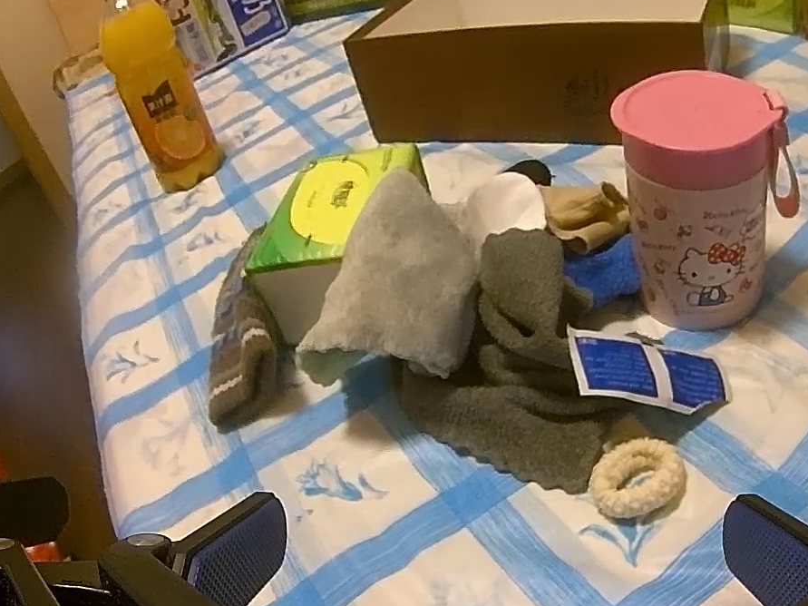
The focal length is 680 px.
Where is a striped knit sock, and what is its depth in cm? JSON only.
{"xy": [244, 359], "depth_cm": 41.0}
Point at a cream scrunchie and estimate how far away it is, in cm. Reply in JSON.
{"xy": [638, 479], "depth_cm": 35.0}
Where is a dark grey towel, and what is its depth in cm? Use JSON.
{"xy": [516, 382], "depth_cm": 38.6}
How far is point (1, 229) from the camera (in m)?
2.17
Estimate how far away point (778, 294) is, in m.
0.42
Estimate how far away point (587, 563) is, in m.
0.32
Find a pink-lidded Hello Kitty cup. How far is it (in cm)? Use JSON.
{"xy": [697, 200], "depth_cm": 34.9}
